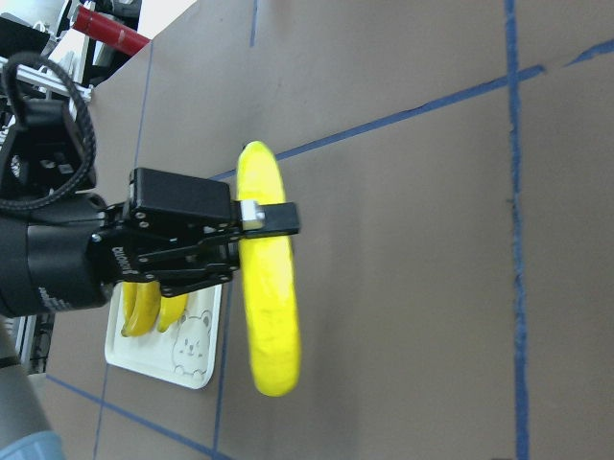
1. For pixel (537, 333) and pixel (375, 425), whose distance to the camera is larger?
pixel (375, 425)
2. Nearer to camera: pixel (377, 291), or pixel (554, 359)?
pixel (554, 359)
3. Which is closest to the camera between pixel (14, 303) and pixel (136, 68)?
pixel (14, 303)
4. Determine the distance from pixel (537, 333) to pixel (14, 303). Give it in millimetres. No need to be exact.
378 millimetres
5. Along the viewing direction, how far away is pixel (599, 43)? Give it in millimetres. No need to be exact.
343 millimetres
